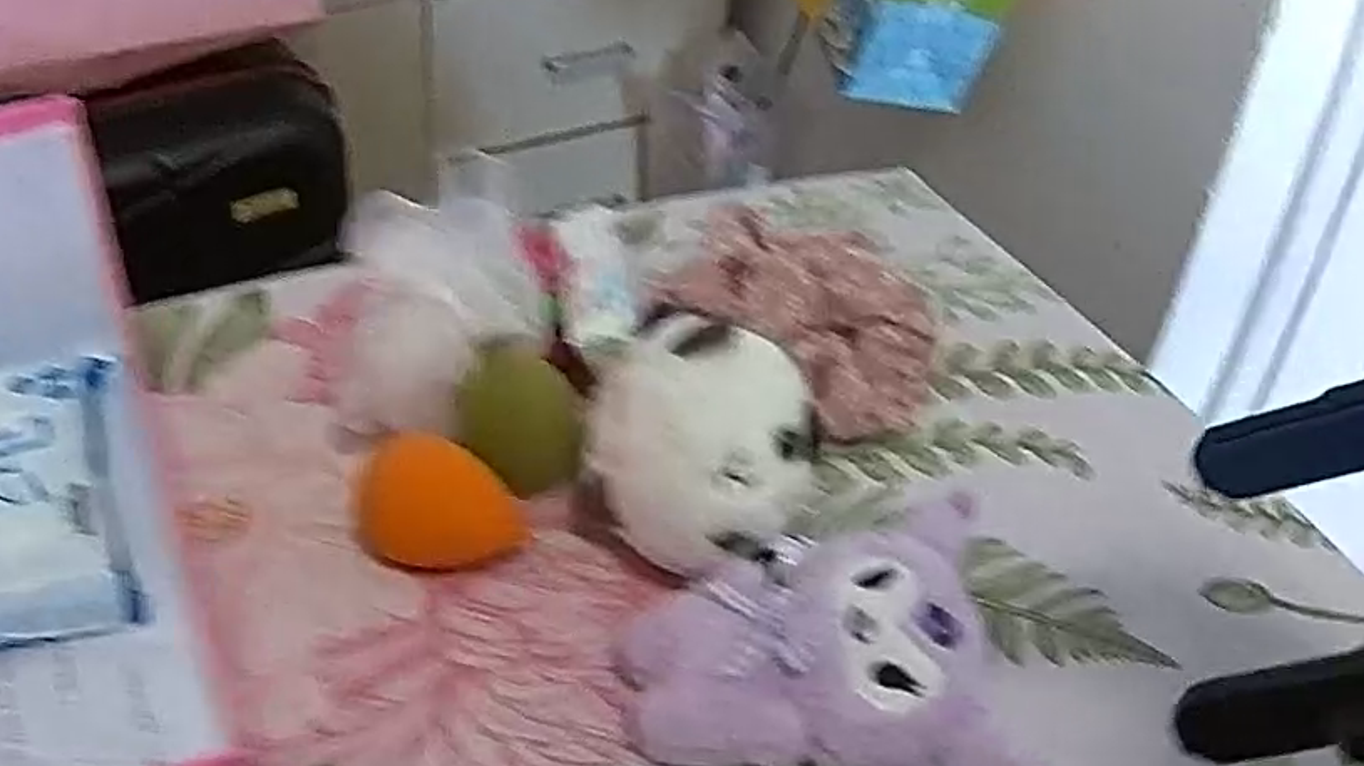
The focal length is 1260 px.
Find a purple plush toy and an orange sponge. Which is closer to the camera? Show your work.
Purple plush toy: pixel (837, 654), depth ≈ 33.1 cm
Orange sponge: pixel (437, 504), depth ≈ 37.2 cm
Comparison: 33.1 < 37.2
Closer to the camera: purple plush toy
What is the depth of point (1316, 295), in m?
0.903
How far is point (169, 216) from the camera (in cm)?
85.9
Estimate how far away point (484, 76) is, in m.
1.197
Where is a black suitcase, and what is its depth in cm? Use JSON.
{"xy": [223, 164], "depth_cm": 86.2}
